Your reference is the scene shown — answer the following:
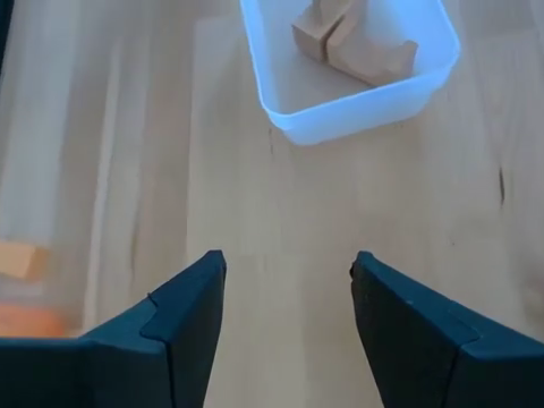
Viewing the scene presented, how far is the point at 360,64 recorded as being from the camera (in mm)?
298

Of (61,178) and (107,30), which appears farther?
(107,30)

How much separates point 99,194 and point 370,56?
0.869 feet

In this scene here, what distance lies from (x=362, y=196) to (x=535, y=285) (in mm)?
124

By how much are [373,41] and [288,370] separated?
0.860 feet

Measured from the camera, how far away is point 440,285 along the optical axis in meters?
0.255

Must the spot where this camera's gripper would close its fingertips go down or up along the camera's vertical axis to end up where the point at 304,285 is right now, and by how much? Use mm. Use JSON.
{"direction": "down", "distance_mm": 40}

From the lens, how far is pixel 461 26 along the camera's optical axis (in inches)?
12.11

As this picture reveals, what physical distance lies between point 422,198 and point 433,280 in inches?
2.32

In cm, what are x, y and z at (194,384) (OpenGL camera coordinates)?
(-1.5, -3.6, -7.1)

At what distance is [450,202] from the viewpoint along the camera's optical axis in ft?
0.884

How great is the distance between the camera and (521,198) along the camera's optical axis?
261mm

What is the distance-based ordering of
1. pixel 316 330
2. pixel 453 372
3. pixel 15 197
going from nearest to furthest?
pixel 453 372
pixel 316 330
pixel 15 197

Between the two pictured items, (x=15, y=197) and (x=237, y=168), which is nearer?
(x=237, y=168)

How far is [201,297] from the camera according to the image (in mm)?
75

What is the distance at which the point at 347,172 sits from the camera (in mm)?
291

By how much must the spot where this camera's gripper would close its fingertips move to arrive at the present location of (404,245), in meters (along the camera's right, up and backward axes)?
(0.090, -0.010, -0.157)

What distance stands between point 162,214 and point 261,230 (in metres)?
0.089

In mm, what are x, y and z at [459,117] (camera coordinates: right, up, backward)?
(142, 66, -286)

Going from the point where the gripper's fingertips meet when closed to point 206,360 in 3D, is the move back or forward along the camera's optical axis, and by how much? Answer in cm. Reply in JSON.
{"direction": "back", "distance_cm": 2.8}

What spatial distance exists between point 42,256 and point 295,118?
10.33 inches

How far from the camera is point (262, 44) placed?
0.337 metres

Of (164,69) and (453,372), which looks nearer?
(453,372)

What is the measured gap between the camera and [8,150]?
0.373 metres

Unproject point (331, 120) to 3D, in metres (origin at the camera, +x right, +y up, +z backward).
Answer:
(0.041, 0.059, -0.262)

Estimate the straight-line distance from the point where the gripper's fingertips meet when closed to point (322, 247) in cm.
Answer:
17.2

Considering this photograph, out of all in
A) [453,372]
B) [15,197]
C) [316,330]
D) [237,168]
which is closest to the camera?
[453,372]
